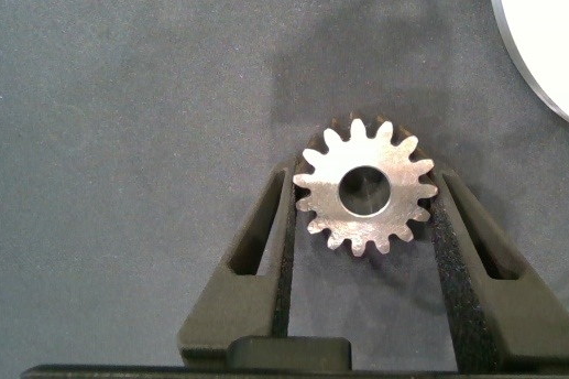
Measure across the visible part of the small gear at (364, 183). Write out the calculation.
Physical size ≈ 4.0 cm
Endpoints: (356, 119), (372, 241)
Size in pixels = √((372 - 356)² + (241 - 119)²) = 123 px
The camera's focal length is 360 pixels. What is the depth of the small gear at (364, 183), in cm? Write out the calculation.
Distance from the camera = focal length · physical size / size in pixels = 360 · 4.0 / 123 = 11.7 cm
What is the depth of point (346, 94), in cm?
12.1
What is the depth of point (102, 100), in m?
0.12
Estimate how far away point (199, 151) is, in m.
0.13
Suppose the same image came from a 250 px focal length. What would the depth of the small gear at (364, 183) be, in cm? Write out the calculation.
Distance from the camera = focal length · physical size / size in pixels = 250 · 4.0 / 123 = 8.1 cm
